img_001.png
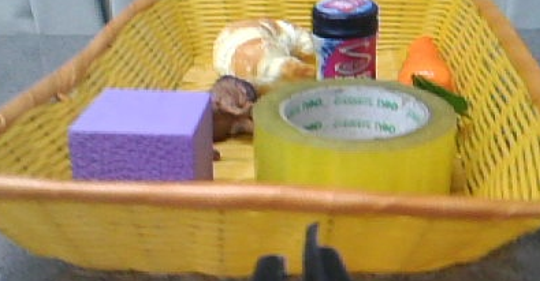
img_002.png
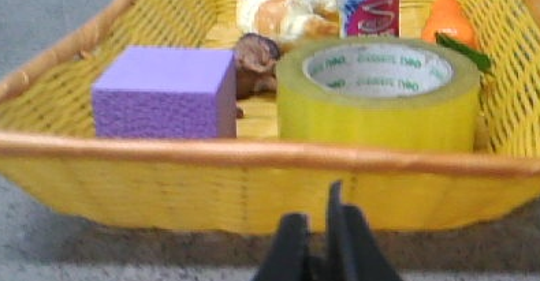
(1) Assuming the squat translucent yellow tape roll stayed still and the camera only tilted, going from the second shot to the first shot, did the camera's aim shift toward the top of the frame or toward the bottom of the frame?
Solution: toward the top of the frame
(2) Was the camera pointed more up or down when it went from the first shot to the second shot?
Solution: down
